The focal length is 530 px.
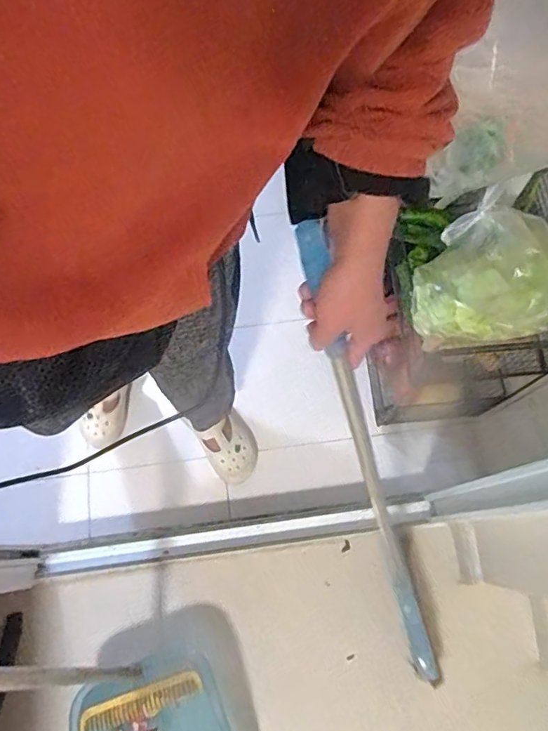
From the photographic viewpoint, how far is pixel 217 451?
3.692ft

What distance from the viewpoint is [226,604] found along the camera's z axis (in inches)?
40.40

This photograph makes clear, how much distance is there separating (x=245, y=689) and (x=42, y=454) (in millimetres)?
621

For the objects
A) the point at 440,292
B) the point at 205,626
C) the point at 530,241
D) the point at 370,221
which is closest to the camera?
the point at 370,221

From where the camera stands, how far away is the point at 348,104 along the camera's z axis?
1.010ft

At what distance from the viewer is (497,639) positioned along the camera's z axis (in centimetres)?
100.6

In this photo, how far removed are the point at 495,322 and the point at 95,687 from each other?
2.842 feet

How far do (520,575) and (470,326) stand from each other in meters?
0.42

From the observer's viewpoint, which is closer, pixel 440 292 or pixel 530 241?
pixel 530 241

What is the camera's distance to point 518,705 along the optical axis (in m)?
0.97

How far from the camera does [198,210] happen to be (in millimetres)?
262

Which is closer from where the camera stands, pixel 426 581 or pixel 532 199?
pixel 532 199

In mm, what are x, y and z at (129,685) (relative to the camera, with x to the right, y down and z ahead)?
(-248, 549, 896)

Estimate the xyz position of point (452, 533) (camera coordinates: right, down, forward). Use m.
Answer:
(0.358, 0.337, 1.049)

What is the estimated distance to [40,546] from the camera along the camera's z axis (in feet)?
3.42

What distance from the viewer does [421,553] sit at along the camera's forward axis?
1.07 metres

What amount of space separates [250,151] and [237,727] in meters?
1.04

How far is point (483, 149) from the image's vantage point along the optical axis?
46.4cm

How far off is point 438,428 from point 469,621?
1.258 feet

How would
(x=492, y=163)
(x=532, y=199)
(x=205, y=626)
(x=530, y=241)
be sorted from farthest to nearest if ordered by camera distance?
(x=205, y=626), (x=532, y=199), (x=530, y=241), (x=492, y=163)

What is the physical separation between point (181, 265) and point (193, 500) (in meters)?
0.93

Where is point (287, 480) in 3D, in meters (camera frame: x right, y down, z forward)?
(0.029, 0.249, 1.135)

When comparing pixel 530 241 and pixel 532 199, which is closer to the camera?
pixel 530 241
